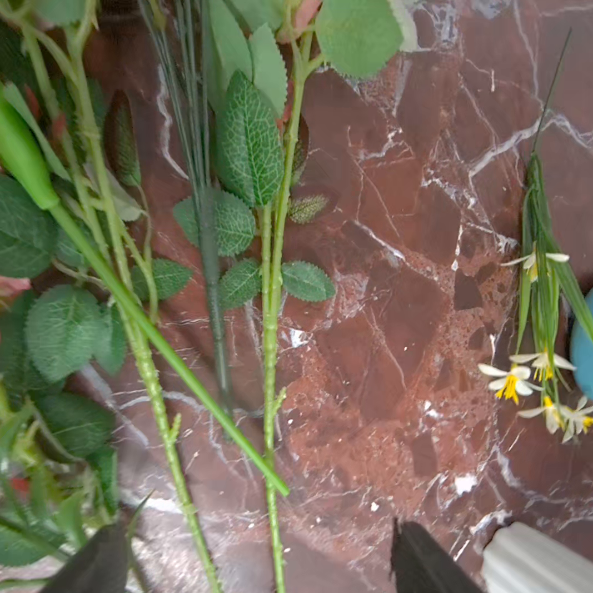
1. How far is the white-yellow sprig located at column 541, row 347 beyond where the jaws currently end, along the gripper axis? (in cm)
15.5 cm
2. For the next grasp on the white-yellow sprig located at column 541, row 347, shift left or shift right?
right
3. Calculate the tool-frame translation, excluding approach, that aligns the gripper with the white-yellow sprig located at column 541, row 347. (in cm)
right 18.8 cm, then down 3.3 cm
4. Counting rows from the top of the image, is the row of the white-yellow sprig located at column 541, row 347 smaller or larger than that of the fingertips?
smaller
